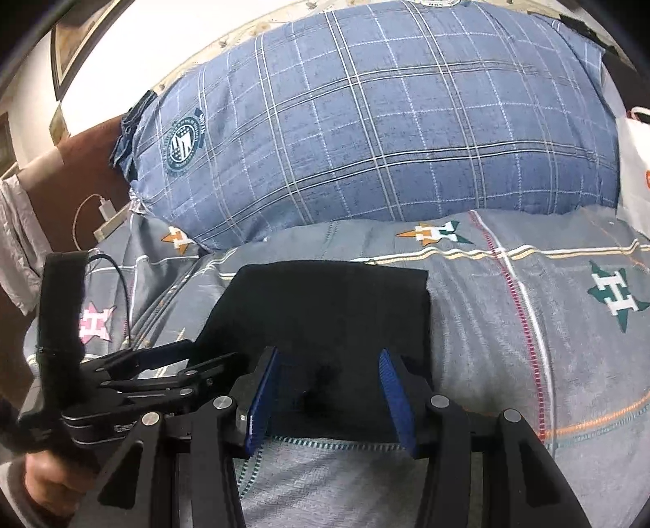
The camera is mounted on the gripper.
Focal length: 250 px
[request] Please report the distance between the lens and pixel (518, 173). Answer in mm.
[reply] About 313 mm.
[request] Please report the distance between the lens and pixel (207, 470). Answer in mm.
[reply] About 42 mm.
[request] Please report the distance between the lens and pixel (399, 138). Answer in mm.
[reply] About 353 mm.
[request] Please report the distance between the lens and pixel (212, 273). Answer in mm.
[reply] About 411 mm.
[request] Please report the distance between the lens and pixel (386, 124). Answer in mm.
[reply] About 350 mm.
